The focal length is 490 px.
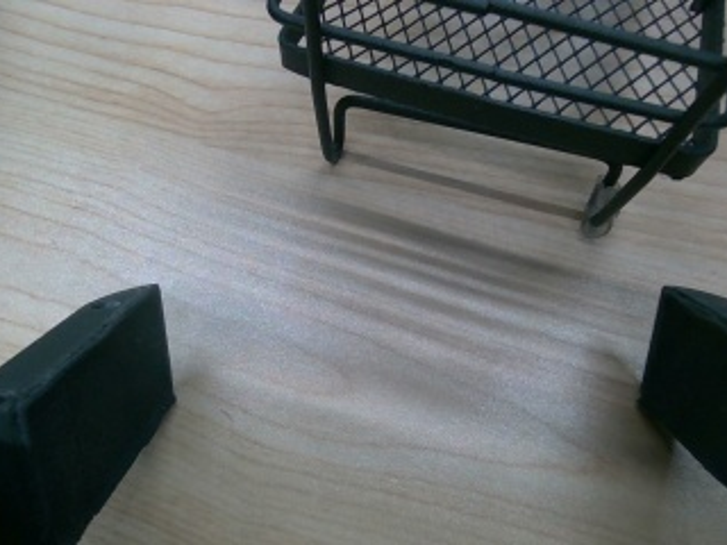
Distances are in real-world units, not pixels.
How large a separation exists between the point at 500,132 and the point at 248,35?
8.7 centimetres

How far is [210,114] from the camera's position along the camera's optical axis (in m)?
0.130

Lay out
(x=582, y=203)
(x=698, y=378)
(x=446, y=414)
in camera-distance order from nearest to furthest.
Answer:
(x=698, y=378) → (x=446, y=414) → (x=582, y=203)

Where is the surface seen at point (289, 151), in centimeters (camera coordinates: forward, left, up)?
(12.4, 1.9, 3.1)

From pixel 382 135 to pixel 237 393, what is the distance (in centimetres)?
7.2

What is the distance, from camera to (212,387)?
97 mm

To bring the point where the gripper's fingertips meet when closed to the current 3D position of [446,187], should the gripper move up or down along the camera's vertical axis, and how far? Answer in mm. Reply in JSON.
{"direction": "up", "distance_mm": 29}

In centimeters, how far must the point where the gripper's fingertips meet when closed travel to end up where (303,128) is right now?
5.4

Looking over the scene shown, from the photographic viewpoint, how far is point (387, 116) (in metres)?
0.128

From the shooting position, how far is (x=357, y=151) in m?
0.124

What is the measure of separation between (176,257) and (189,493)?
50 mm

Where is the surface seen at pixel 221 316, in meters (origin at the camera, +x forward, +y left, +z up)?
(0.104, 0.030, -0.009)

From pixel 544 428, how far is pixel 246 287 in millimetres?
67

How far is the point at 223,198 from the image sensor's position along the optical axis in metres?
0.117

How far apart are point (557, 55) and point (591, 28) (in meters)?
0.070

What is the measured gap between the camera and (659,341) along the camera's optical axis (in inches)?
3.23

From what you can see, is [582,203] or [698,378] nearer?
[698,378]

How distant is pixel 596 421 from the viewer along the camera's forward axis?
0.309 ft

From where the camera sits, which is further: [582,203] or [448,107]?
[582,203]

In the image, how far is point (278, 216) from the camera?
0.115 metres

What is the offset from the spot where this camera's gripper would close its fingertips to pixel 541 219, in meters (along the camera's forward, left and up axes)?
(0.002, -0.033, 0.021)

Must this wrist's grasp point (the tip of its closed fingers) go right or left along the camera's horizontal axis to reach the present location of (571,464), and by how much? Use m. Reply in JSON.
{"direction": "right", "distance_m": 0.030}

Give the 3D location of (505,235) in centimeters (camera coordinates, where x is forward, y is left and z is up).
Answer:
(11.3, -3.2, 0.9)

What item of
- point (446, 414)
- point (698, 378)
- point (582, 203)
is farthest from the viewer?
point (582, 203)

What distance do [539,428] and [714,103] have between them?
61mm

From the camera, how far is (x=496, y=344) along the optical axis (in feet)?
0.332
